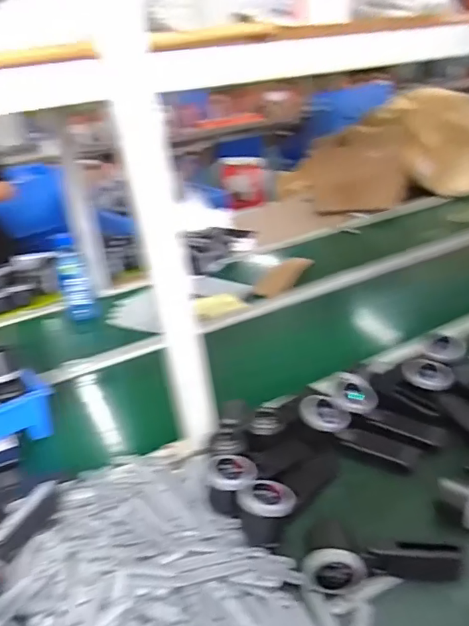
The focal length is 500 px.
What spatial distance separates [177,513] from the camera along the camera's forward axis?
63.9 centimetres

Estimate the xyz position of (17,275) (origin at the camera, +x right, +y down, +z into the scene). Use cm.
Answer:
(-64.0, -11.1, 147.0)

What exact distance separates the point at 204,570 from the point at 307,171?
6.565 feet

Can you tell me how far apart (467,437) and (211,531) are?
0.379 m

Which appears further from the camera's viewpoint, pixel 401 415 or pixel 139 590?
pixel 401 415

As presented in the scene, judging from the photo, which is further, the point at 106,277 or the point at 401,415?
the point at 106,277

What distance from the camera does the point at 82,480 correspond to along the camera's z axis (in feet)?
2.356

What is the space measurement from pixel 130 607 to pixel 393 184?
1757 millimetres

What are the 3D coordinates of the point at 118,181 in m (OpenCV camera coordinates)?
(-0.283, -0.320, 1.214)

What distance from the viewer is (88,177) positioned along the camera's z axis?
1218 millimetres

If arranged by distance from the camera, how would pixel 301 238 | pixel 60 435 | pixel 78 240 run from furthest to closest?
pixel 301 238, pixel 78 240, pixel 60 435

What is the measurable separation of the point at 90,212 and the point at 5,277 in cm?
40.9

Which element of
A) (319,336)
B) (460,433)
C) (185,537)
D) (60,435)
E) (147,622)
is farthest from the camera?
(319,336)

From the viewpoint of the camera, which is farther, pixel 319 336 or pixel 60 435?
pixel 319 336

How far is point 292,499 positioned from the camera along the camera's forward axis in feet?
1.954

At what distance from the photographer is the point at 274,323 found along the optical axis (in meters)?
2.348

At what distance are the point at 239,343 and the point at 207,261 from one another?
1.110 meters

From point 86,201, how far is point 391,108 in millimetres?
1510

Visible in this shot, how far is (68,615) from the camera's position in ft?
1.722

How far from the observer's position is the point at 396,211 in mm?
1751

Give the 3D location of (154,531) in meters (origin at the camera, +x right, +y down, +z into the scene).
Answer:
(-0.100, 0.273, 0.625)

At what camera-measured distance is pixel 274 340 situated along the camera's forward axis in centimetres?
238.6

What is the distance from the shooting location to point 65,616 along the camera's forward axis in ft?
1.720
